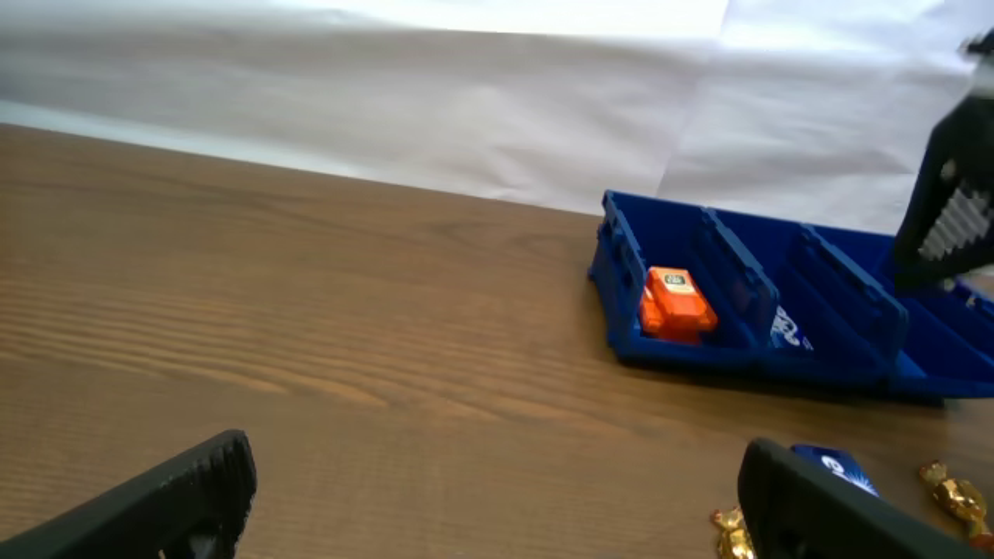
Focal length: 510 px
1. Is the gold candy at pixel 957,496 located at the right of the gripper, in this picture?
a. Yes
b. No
a. Yes
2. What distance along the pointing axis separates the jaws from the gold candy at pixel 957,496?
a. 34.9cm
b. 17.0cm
b. 17.0cm
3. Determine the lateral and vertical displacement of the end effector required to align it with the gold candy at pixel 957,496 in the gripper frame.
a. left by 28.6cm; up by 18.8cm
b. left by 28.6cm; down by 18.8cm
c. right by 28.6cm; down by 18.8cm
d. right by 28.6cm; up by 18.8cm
c. right by 28.6cm; down by 18.8cm
